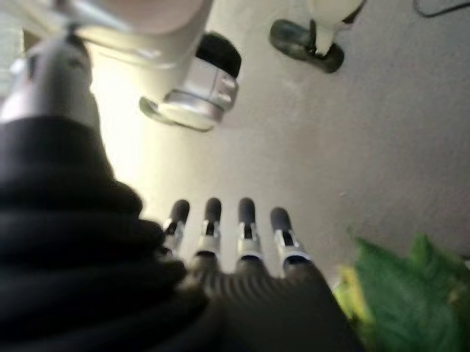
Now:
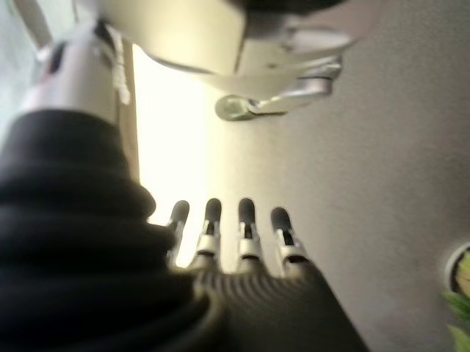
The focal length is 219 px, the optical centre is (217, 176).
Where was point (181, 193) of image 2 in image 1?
hidden
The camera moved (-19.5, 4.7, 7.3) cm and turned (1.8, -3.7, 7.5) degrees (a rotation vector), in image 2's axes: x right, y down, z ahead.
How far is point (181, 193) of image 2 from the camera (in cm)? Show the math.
Match in image 1: hidden, so can't triangulate
Depth by eye: about 68.5 cm
